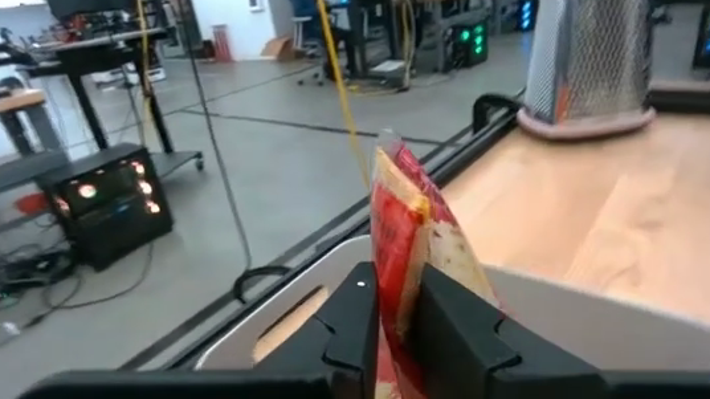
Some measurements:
the red popcorn packet camera range: 10.1 centimetres
the red popcorn packet L-R distance from jaws: 0.5 centimetres right
